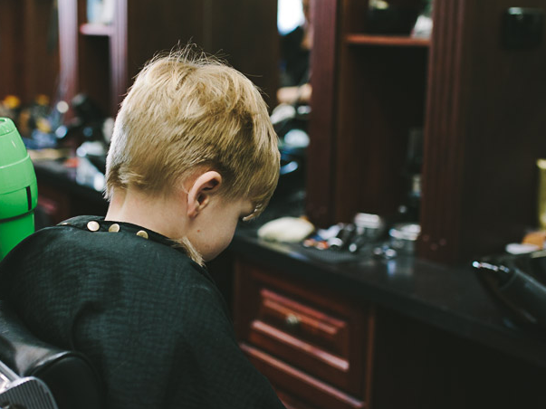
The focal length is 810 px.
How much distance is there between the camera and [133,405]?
3.08 ft

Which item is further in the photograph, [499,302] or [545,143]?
[545,143]

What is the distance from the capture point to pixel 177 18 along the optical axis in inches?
136

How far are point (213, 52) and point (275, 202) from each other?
903 mm

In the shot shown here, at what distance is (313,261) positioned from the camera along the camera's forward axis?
2102 millimetres

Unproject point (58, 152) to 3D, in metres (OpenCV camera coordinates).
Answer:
(-1.06, -0.26, 3.97)

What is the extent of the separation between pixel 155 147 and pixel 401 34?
4.66 ft

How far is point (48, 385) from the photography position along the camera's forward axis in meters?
0.81

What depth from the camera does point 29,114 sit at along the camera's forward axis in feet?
14.9

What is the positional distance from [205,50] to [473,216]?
1.68 metres

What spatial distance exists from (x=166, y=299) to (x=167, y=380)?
98mm

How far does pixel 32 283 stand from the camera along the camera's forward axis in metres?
1.03

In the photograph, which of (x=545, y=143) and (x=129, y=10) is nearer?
(x=545, y=143)

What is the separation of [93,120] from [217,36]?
75 centimetres

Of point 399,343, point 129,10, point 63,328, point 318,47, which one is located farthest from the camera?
point 129,10

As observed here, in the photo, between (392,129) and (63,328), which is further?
(392,129)

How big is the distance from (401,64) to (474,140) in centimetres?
53

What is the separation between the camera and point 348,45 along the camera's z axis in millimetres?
2361

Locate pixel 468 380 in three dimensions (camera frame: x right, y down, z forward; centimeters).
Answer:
(52, 47, 218)

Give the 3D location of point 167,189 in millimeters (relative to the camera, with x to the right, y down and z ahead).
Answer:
(-149, -21, 1151)

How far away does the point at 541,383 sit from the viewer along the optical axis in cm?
222

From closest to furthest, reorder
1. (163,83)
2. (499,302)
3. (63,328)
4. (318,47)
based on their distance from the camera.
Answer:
(63,328)
(163,83)
(499,302)
(318,47)

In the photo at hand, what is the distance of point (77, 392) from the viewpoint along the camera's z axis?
32.9 inches
